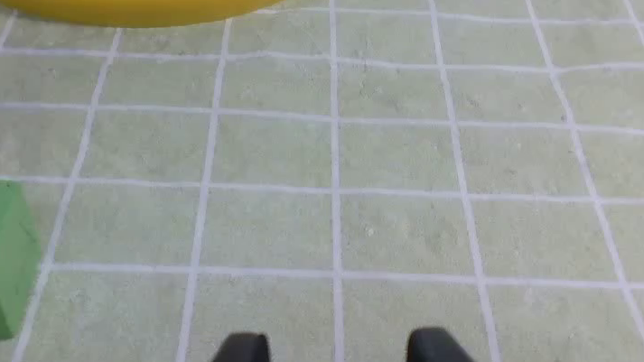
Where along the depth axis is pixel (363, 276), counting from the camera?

Looks like 27.7 cm.

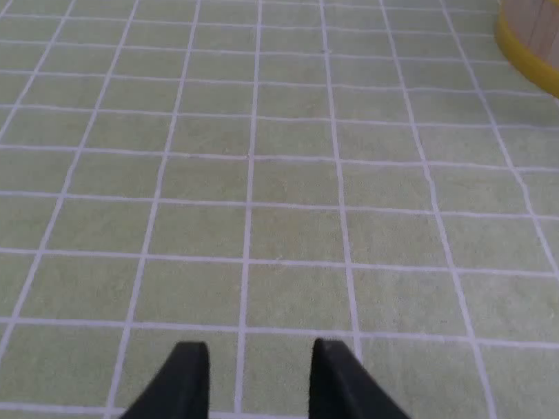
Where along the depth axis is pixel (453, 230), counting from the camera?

Looks like 31.6 cm.

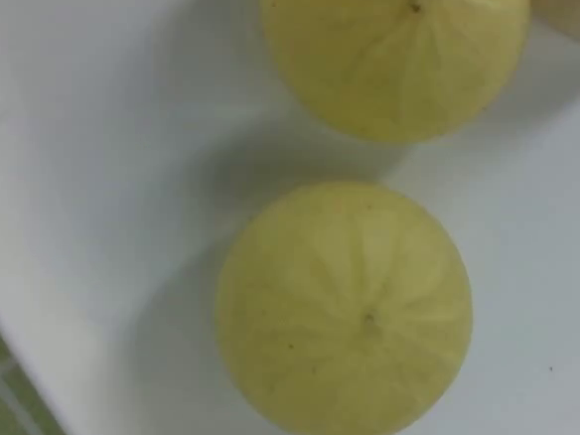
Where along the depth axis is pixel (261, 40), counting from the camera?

Looks like 20.3 cm.

